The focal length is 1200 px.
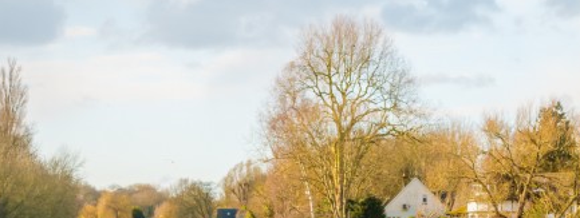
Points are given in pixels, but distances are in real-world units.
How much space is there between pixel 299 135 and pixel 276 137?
2612mm

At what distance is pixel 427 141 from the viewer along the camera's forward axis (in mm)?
75228

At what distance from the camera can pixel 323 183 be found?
79.5 meters

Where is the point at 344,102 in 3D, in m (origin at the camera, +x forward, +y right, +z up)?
(76.78, 3.52, 0.44)

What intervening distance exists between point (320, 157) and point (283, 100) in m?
4.56

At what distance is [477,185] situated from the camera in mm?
63320

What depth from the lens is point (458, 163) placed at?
207 ft

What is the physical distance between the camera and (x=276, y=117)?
79.6 metres

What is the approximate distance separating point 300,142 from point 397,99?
7.03 m

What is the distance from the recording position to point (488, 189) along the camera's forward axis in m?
59.2

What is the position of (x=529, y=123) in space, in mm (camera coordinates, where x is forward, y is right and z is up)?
(71113, 14224, -867)

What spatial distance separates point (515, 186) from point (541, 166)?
1.75 metres

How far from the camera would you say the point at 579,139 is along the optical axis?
7246cm

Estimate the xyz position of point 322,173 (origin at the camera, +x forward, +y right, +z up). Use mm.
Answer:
(79383, 2130, -4239)

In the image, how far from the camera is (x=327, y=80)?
77167mm

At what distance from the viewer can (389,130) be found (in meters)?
75.4
